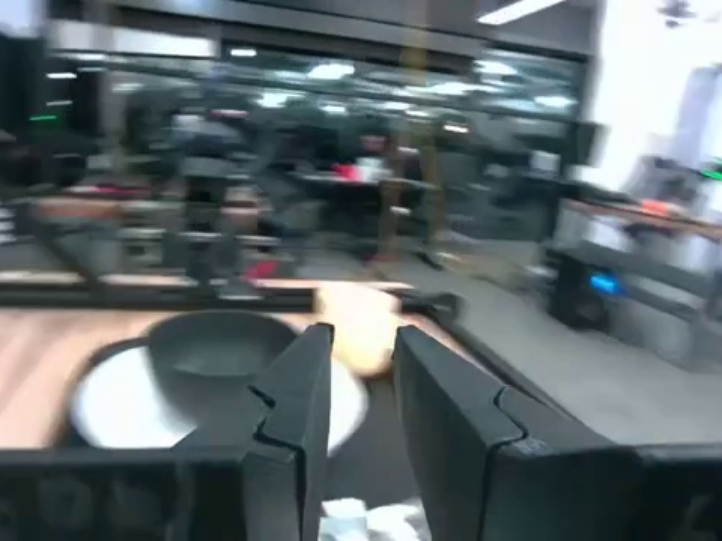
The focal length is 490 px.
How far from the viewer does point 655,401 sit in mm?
2509

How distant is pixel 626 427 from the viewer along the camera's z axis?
222.9cm

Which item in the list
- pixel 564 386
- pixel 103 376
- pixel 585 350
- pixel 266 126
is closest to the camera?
pixel 103 376

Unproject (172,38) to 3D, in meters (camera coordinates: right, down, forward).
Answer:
(-1.567, -1.926, 3.940)

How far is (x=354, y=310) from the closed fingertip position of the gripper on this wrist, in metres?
0.45

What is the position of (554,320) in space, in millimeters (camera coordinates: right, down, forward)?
(1373, 361, 3592)

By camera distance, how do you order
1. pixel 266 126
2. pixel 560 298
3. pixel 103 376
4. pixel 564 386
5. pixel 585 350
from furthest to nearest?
pixel 266 126
pixel 560 298
pixel 585 350
pixel 564 386
pixel 103 376

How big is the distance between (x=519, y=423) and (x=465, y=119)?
4915mm

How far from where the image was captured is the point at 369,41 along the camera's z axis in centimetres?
439.3

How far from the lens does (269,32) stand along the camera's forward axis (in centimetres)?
420.2

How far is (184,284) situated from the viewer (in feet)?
2.60

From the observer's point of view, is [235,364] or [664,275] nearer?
[235,364]

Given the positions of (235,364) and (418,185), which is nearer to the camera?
(235,364)

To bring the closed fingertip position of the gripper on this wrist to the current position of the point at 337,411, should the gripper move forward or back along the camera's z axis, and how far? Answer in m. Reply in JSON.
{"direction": "forward", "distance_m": 0.341}

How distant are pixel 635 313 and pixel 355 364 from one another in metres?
3.40

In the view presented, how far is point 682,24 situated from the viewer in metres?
3.84

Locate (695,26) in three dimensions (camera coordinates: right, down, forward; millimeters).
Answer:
(2485, -1821, 3794)

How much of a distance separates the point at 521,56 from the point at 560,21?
45.9 centimetres

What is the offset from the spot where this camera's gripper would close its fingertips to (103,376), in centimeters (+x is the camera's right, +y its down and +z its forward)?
(-25.1, 8.3, 34.4)

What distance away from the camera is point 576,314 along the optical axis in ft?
11.19

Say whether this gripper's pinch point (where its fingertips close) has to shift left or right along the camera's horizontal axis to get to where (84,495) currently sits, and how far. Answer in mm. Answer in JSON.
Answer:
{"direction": "left", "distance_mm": 22}

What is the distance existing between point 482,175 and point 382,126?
1.07 metres

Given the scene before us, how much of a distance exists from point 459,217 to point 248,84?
2307 millimetres

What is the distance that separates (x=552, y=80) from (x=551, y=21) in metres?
0.52

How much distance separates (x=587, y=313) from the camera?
3404mm

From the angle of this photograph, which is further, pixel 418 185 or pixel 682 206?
pixel 418 185

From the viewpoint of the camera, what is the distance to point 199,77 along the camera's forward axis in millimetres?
4084
